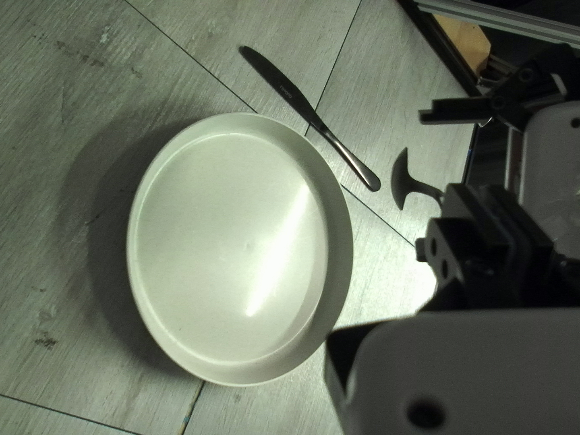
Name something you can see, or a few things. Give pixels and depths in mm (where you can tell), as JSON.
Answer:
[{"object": "knife", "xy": [312, 116], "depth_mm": 511}, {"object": "spoon", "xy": [400, 179]}, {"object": "plate", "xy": [231, 241], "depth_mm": 424}]

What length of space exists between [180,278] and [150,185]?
0.09m

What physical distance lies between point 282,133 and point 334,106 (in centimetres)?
11.6

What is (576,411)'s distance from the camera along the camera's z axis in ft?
0.21

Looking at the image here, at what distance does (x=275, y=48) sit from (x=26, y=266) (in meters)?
0.33

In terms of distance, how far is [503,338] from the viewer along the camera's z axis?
0.07 metres

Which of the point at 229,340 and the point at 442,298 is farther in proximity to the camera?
the point at 229,340

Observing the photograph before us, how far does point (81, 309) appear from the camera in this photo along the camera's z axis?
33.7cm

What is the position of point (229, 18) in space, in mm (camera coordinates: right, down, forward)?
(-62, -206, 450)

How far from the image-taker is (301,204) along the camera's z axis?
1.583 ft

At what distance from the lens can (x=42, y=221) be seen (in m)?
0.33

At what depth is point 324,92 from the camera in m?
0.53

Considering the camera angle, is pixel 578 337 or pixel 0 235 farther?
pixel 0 235

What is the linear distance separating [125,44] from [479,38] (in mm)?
678

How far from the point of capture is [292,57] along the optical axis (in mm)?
501

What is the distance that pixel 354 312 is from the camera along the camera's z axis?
52.3cm

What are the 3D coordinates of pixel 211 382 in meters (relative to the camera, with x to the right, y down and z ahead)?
(-0.067, 0.141, 0.375)

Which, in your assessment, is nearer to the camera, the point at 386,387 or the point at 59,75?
the point at 386,387
